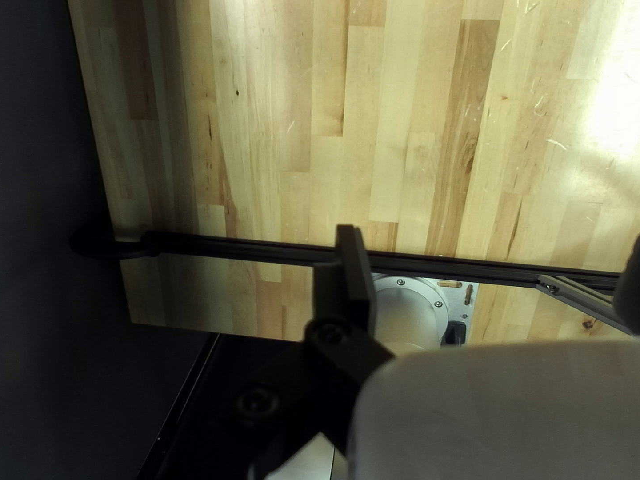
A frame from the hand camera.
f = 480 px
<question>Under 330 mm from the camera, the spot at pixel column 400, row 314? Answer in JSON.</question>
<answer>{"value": false}</answer>
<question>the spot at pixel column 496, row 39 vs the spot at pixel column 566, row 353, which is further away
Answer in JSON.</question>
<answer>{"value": "spot at pixel column 496, row 39"}</answer>
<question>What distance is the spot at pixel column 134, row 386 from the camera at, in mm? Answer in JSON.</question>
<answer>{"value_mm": 750}</answer>
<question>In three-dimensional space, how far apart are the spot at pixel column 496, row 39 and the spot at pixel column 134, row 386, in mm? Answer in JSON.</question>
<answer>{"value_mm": 697}</answer>
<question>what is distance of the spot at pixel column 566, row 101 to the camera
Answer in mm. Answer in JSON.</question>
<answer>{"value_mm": 477}</answer>
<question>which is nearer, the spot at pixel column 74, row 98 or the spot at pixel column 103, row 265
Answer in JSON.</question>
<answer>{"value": "spot at pixel column 74, row 98"}</answer>
